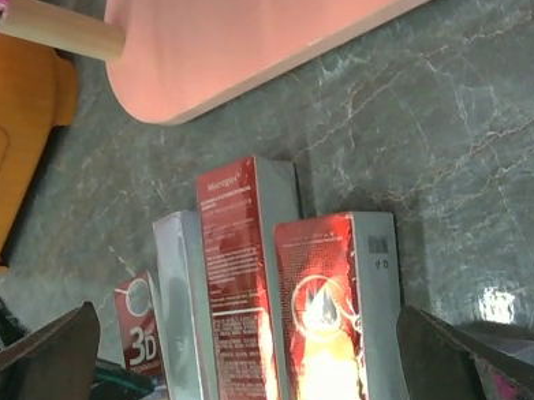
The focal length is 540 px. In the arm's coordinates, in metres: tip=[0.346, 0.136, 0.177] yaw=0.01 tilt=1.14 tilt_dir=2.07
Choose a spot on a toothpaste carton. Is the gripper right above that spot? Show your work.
Toothpaste carton: at (249, 195)
Going straight down, the gripper lands at: (482, 300)
Offset right in the image ~ -0.121 m
Offset up in the image ~ 0.062 m
Image right, in the arm's axes = (cos(yaw), sin(yaw)) = (cos(0.01), sin(0.01)) = (1.000, 0.010)
Image up, in the arm's axes = (-sin(yaw), cos(yaw)) = (-0.010, 1.000)
Move = offset right * image right + offset up * image up = -0.121 * (1.000, 0.010) + 0.062 * (-0.010, 1.000) = (-0.122, 0.061) m
Target = tip + move = (0.346, 0.136) + (-0.122, 0.061) = (0.224, 0.197) m
Distance to move = sqrt((-0.122)**2 + 0.061**2) = 0.136 m
Lined up (within 0.02 m)? 0.136 >= 0.02, so no
